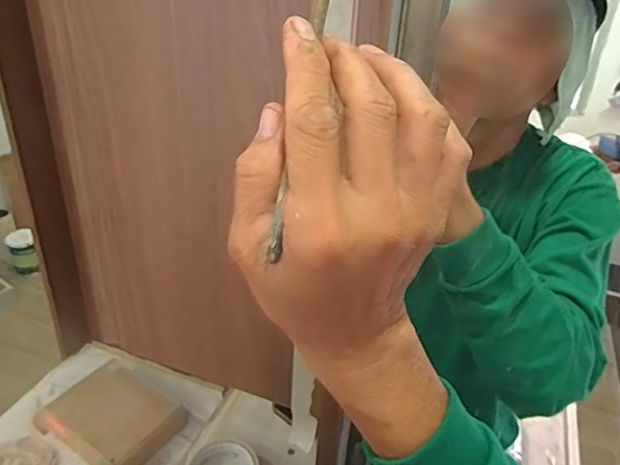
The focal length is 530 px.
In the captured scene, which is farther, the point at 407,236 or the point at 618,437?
the point at 618,437

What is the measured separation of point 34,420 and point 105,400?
0.198m

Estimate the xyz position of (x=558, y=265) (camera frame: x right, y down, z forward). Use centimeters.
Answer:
(26.1, 3.5, 54.8)

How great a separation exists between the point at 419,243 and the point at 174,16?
0.219m

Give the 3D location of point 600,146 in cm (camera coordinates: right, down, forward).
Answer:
(139.7, -41.3, 248.7)

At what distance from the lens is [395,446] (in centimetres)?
26.1

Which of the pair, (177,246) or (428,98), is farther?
(177,246)

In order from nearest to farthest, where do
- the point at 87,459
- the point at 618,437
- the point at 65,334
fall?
the point at 87,459 → the point at 65,334 → the point at 618,437

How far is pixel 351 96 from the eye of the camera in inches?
8.21

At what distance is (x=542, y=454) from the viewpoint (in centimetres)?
192.5

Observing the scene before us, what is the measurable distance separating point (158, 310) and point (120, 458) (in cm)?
92.5

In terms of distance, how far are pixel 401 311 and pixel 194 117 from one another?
200 millimetres

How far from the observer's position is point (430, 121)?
210 millimetres

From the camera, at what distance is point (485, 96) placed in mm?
569

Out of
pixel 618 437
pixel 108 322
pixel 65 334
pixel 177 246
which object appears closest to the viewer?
pixel 177 246

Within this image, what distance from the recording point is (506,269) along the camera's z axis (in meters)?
0.447

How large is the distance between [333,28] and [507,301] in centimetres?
28.0

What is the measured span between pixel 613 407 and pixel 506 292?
2.491 meters

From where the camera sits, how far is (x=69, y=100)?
39.1 cm

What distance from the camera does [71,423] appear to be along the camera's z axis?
50.02 inches

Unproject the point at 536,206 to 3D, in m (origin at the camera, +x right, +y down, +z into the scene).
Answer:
(0.277, -0.032, 0.637)

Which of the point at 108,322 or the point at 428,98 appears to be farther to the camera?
the point at 108,322

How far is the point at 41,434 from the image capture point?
1.324 metres
